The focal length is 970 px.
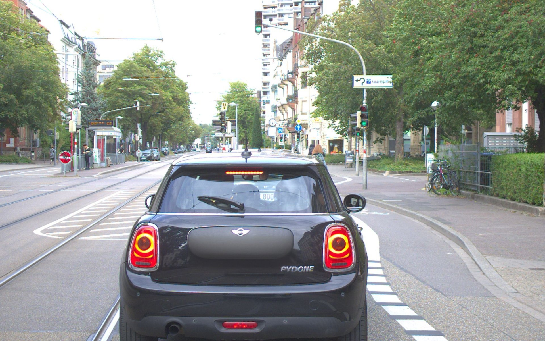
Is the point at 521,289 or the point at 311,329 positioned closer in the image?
the point at 311,329

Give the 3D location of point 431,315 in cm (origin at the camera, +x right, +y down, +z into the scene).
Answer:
(148, 135, 892)

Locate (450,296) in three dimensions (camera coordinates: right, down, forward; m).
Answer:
(1.88, 1.34, 10.12)

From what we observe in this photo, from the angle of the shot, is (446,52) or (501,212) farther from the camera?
(446,52)

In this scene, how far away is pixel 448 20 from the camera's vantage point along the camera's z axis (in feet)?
77.5

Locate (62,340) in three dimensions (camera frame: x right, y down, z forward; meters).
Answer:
(-1.66, 1.37, 7.75)

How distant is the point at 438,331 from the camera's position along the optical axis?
820 cm

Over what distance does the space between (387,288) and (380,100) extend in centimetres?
4989

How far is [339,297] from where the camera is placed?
6.12 m

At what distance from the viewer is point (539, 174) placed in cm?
1999

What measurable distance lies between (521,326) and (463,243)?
7256 mm

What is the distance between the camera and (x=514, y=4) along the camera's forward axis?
21.0 meters

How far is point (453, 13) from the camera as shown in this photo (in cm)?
2254

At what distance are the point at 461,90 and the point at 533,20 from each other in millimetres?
2269

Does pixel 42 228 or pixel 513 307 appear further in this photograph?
pixel 42 228

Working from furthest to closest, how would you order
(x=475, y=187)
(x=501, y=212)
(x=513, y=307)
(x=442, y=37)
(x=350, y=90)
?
(x=350, y=90)
(x=475, y=187)
(x=442, y=37)
(x=501, y=212)
(x=513, y=307)

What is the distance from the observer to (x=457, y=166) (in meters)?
29.7

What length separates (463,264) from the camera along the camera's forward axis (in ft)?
42.3

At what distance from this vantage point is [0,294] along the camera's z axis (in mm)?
10264

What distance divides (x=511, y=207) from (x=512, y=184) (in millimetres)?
525

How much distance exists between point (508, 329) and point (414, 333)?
88cm

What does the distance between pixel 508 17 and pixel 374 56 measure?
34.0m

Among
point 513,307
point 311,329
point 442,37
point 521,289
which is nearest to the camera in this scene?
point 311,329
